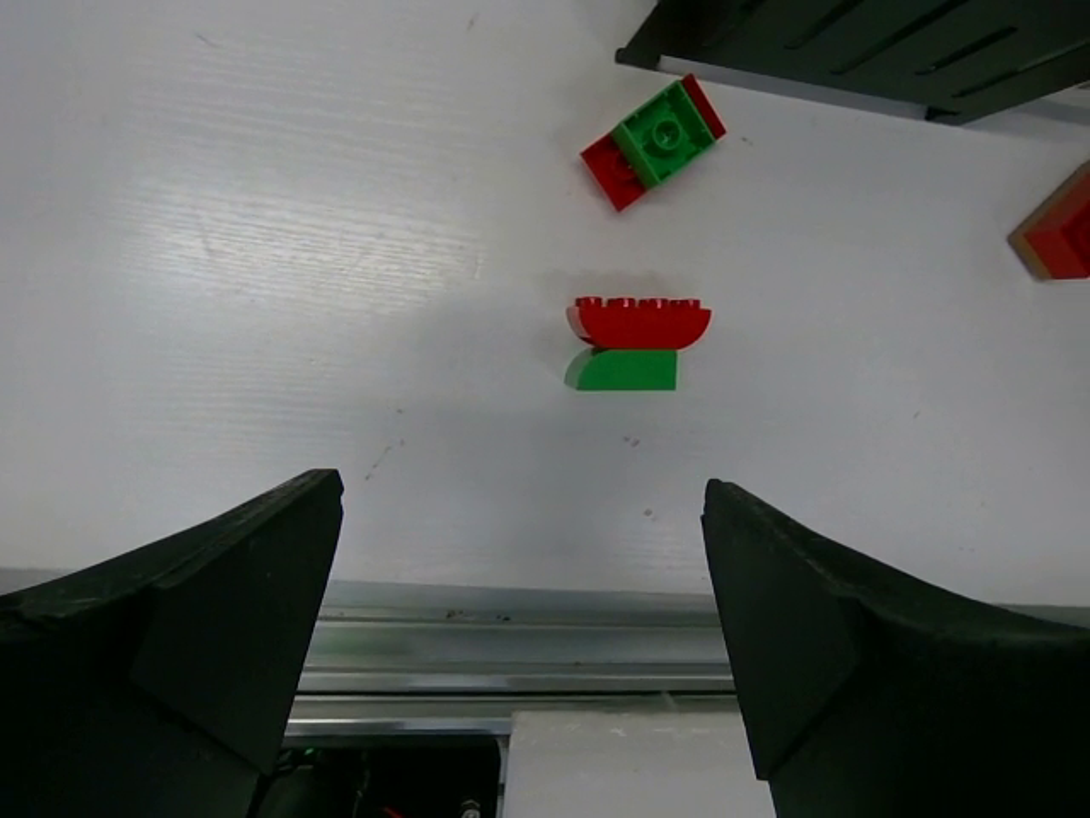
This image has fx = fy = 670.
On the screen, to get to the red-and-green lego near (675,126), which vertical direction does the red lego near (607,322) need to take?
up
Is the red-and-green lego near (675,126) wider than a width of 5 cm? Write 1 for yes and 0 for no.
0
